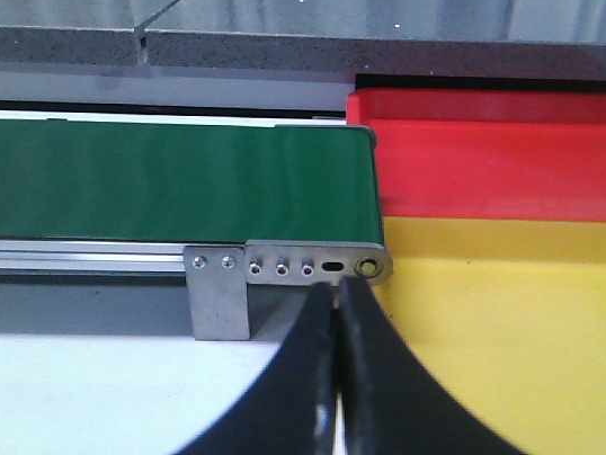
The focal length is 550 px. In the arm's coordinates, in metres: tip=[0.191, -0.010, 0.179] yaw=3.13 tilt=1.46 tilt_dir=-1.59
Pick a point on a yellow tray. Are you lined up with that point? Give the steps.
Yellow tray: pixel (558, 328)
Spot straight below the gripper: below the image
Offset right in the image ≈ 0.131 m
Offset up in the image ≈ 0.174 m
Image right, in the arm's axes = (cos(yaw), sin(yaw)) = (cos(3.13), sin(3.13)) = (-1.000, 0.012)
Image up, in the arm's axes = (-sin(yaw), cos(yaw)) = (-0.012, -1.000)
Move = offset right × image right + offset up × image up = 0.131 × (-1.000, 0.012) + 0.174 × (-0.012, -1.000) = (-0.133, -0.172) m
Goal = tip + move = (0.191, -0.010) + (-0.133, -0.172) = (0.058, -0.182) m
Distance to move = √((-0.133)² + (-0.172)²) = 0.217 m
Lined up (within 0.02 m)? 0.217 ≥ 0.02, so no
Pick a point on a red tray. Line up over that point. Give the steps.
Red tray: pixel (460, 153)
Spot straight below the gripper: below the image
Offset right in the image ≈ 0.116 m
Offset up in the image ≈ 0.404 m
Image right, in the arm's axes = (cos(yaw), sin(yaw)) = (cos(3.13), sin(3.13)) = (-1.000, 0.012)
Image up, in the arm's axes = (-sin(yaw), cos(yaw)) = (-0.012, -1.000)
Move = offset right × image right + offset up × image up = 0.116 × (-1.000, 0.012) + 0.404 × (-0.012, -1.000) = (-0.121, -0.403) m
Goal = tip + move = (0.191, -0.010) + (-0.121, -0.403) = (0.070, -0.413) m
Distance to move = √((-0.121)² + (-0.403)²) = 0.421 m
Lined up to begin with (within 0.02 m)? 0.421 ≥ 0.02, so no
